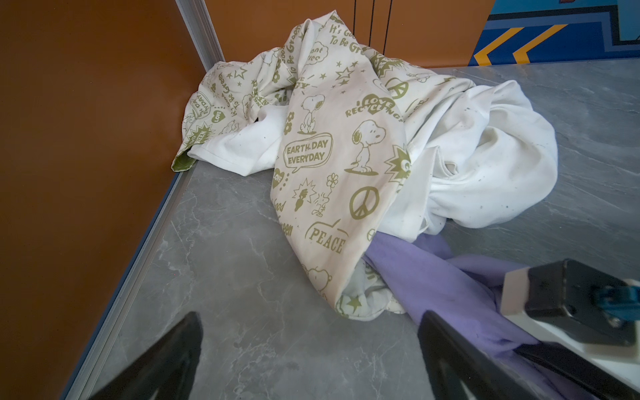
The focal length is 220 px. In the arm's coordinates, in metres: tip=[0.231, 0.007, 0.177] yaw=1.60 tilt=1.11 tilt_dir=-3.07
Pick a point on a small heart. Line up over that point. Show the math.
Small heart: at (216, 117)
Where the gripper would land: (325, 355)
Error right in the picture ≈ -0.203 m
Error up in the picture ≈ 0.370 m
Picture right, in the arm's axes = (cos(yaw), sin(yaw)) = (cos(1.60), sin(1.60)) = (-0.029, 1.000)
Picture up, in the arm's axes = (-sin(yaw), cos(yaw)) = (-1.000, -0.029)
Move = error right × picture right + error up × picture up = -0.203 × (-0.029, 1.000) + 0.370 × (-1.000, -0.029) = (-0.364, -0.214) m
New position = tip + move = (0.231, 0.007) + (-0.364, -0.214) = (-0.133, -0.207) m
Distance to move = √((-0.364)² + (-0.214)²) = 0.422 m
Lined up already (within 0.02 m)? 0.422 ≥ 0.02, so no
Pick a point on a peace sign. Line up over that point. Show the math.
Peace sign: at (363, 203)
Where the gripper would land: (325, 355)
Error right in the picture ≈ 0.040 m
Error up in the picture ≈ 0.095 m
Picture right, in the arm's axes = (cos(yaw), sin(yaw)) = (cos(1.60), sin(1.60)) = (-0.029, 1.000)
Picture up, in the arm's axes = (-sin(yaw), cos(yaw)) = (-1.000, -0.029)
Move = error right × picture right + error up × picture up = 0.040 × (-0.029, 1.000) + 0.095 × (-1.000, -0.029) = (-0.096, 0.037) m
New position = tip + move = (0.231, 0.007) + (-0.096, 0.037) = (0.135, 0.044) m
Distance to move = √((-0.096)² + 0.037²) = 0.103 m
Lined up already (within 0.02 m)? 0.103 ≥ 0.02, so no
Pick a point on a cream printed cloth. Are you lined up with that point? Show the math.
Cream printed cloth: at (322, 114)
Where the gripper would land: (325, 355)
Error right in the picture ≈ 0.008 m
Error up in the picture ≈ 0.214 m
Picture right, in the arm's axes = (cos(yaw), sin(yaw)) = (cos(1.60), sin(1.60)) = (-0.029, 1.000)
Picture up, in the arm's axes = (-sin(yaw), cos(yaw)) = (-1.000, -0.029)
Move = error right × picture right + error up × picture up = 0.008 × (-0.029, 1.000) + 0.214 × (-1.000, -0.029) = (-0.214, 0.002) m
New position = tip + move = (0.231, 0.007) + (-0.214, 0.002) = (0.017, 0.009) m
Distance to move = √((-0.214)² + 0.002²) = 0.214 m
Lined up (within 0.02 m)? 0.214 ≥ 0.02, so no
